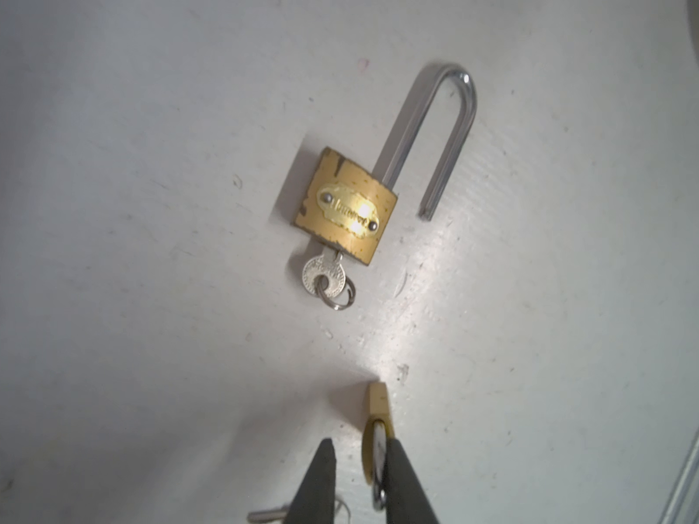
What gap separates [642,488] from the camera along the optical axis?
179mm

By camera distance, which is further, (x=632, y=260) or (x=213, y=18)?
(x=632, y=260)

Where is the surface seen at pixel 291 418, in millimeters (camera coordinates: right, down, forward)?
(-22, 56, 106)

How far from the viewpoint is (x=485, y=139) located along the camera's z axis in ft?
0.411

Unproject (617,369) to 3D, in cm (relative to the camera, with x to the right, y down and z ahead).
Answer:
(15.6, 5.8, 16.2)

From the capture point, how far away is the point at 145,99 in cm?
9.0

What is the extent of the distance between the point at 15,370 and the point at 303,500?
89 millimetres

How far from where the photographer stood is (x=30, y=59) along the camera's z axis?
0.082 m

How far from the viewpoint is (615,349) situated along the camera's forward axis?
16.0cm

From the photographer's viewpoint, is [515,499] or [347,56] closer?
[347,56]

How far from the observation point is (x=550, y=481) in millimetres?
151

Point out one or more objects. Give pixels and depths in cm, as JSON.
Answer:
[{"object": "key", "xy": [323, 270], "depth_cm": 10.5}, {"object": "large brass padlock", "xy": [345, 206], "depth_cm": 9.7}, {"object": "small brass padlock", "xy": [375, 408], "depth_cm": 9.8}]

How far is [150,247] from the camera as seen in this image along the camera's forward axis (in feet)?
0.300

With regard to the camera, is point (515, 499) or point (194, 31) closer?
point (194, 31)

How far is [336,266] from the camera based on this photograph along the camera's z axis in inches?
4.17

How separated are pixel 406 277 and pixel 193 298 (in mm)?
78

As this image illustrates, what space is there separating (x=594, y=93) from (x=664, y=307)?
0.423ft

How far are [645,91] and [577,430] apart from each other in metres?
0.171
